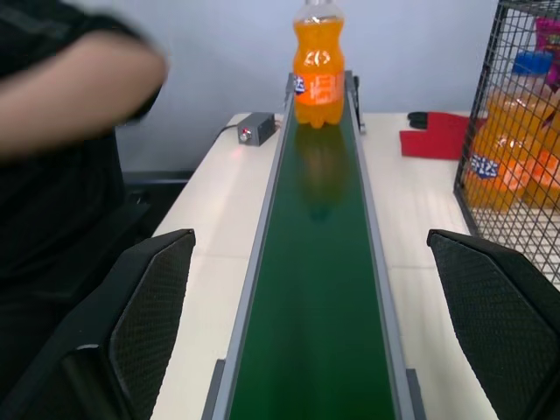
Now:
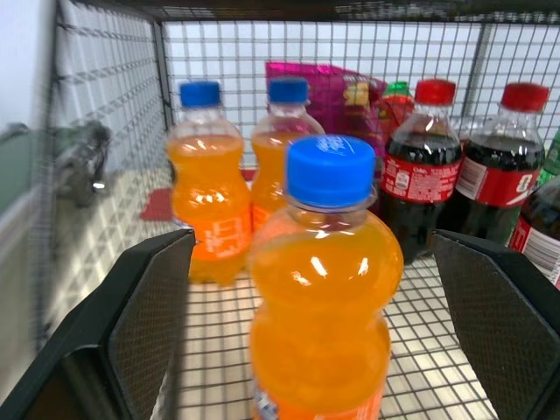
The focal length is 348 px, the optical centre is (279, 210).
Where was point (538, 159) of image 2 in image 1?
out of view
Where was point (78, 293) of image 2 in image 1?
[383, 203]
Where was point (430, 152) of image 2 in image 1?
out of view
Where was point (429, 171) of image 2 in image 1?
out of view
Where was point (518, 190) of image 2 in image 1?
out of view
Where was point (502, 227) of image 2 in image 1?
out of view
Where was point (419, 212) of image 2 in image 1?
out of view
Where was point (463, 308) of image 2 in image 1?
on the gripper
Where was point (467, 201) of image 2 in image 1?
out of view
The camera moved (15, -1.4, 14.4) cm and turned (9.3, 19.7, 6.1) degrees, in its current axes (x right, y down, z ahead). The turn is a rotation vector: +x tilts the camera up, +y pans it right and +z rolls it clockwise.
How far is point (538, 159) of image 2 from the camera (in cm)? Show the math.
In image 1: out of view, so can't triangulate
Depth ≈ 25.9 cm
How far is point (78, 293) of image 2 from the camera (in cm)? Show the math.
In image 1: (383, 203)
Lens distortion: small
Without the rotation = (383, 203) rotated by (-9.3, -19.7, -6.1) degrees = (262, 255)
Disparity in x = 262 - 78 = 184 px
Pixels from centre = 262 - 279 = -17 px
Depth = (focal length × move right - pixels from centre × move ahead) / disparity = (348 × 15 - (-17) × 14.4) / 184 = (5220 - (-244.8)) / 184 = 5464.8 / 184 = 29.7 cm
